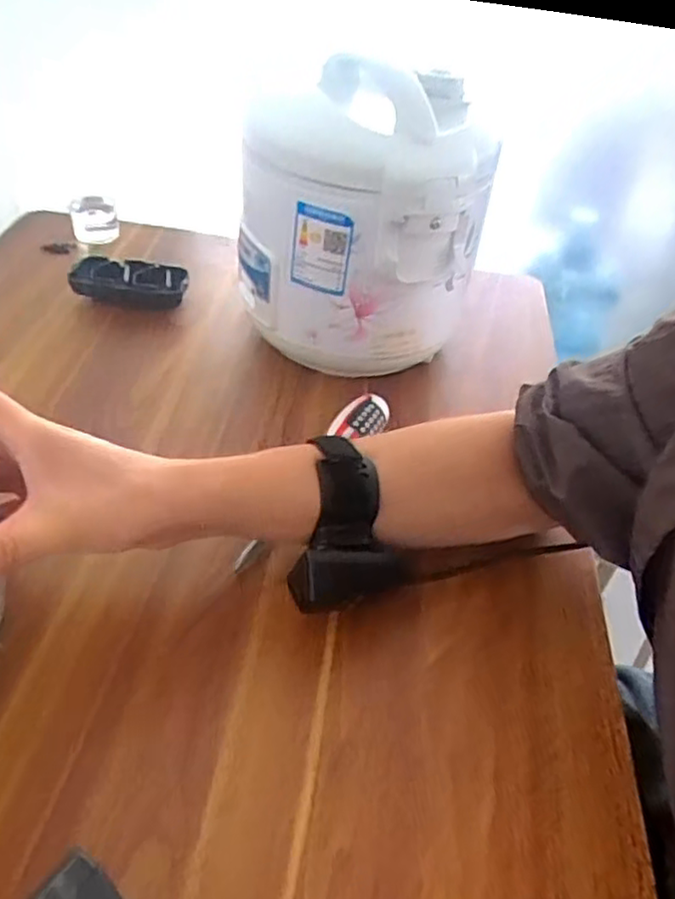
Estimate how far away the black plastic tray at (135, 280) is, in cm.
66.8
